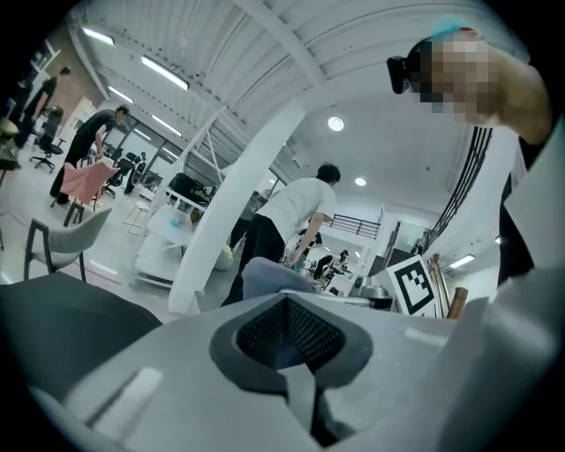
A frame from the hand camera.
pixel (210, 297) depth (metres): 1.16
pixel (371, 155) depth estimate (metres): 3.99
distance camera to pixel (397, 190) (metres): 4.65
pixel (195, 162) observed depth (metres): 1.31
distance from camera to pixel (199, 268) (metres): 1.08
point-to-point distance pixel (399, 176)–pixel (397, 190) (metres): 0.89
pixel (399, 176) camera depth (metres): 4.00
